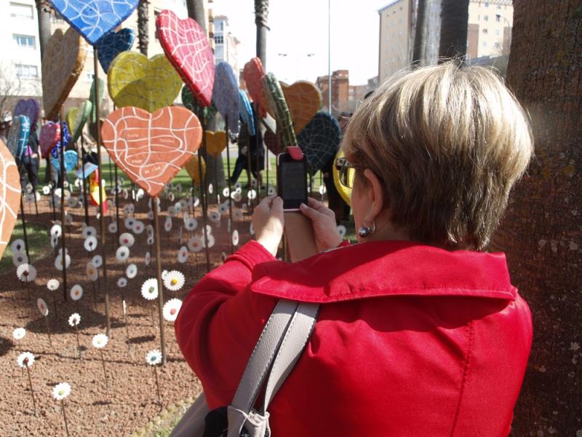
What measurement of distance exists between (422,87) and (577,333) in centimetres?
100

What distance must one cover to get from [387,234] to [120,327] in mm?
3013

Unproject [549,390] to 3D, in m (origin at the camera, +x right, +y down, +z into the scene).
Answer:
(0.77, 0.51, 1.49)

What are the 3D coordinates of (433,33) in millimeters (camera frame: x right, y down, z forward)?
(4404, -5733, 15352)

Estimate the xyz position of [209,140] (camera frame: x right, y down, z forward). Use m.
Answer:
(-1.19, -1.14, 7.23)

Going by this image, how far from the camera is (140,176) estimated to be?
271cm

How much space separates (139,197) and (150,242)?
213 centimetres

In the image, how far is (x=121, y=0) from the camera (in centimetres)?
277

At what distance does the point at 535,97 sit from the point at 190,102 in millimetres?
5082

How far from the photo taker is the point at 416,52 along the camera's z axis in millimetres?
8227

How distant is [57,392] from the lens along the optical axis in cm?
212

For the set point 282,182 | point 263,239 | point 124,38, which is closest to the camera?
point 263,239

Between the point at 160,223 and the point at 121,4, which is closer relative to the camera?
the point at 121,4

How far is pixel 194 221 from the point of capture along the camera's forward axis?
181 inches

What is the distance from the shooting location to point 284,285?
31.5 inches

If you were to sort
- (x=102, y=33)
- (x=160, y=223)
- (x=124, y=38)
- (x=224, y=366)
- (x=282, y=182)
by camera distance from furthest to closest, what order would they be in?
(x=160, y=223), (x=124, y=38), (x=102, y=33), (x=282, y=182), (x=224, y=366)

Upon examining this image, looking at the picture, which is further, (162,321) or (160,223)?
(160,223)

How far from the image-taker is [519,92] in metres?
1.52

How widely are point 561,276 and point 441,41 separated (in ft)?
17.6

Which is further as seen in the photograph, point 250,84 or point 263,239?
point 250,84

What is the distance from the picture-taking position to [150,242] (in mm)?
4414

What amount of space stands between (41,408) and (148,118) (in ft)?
5.33

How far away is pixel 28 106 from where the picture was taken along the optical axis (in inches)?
230
